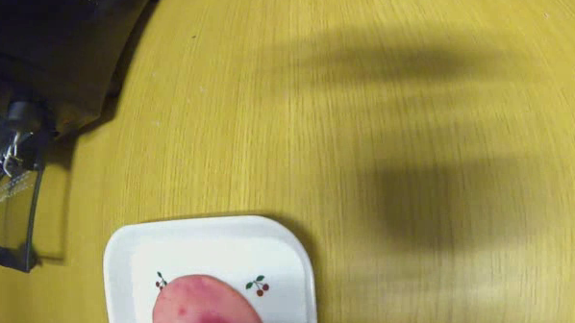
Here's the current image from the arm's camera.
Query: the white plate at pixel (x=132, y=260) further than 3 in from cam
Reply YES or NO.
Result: YES
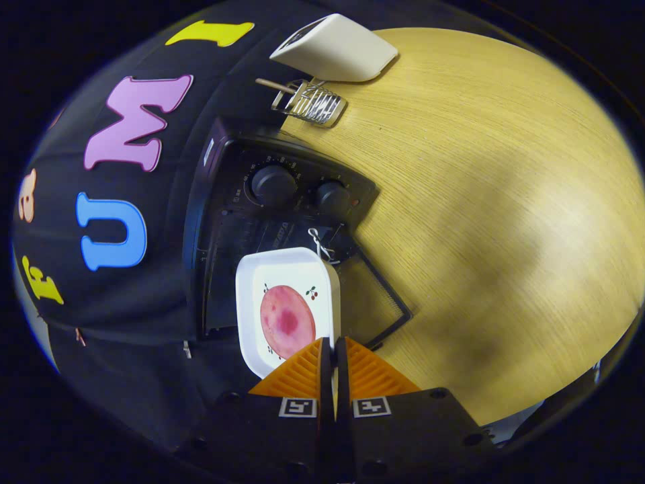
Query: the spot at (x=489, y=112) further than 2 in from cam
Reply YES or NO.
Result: YES
